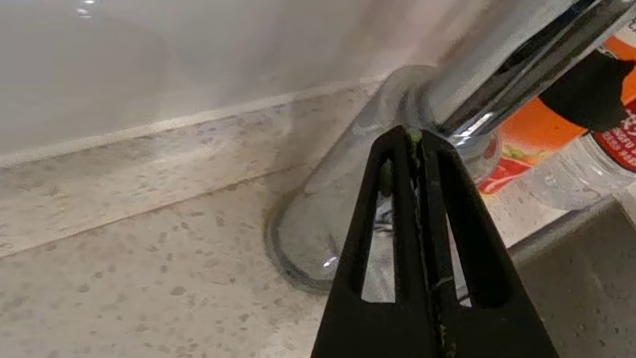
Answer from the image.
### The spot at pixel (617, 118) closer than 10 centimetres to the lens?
nope

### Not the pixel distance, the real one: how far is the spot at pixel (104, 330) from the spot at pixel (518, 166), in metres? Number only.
0.194

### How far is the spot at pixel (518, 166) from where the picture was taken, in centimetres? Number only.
24.1

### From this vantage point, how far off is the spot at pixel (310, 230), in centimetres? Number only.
22.4

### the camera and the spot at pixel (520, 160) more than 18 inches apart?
nope

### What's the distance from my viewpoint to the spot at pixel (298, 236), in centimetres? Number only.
23.4

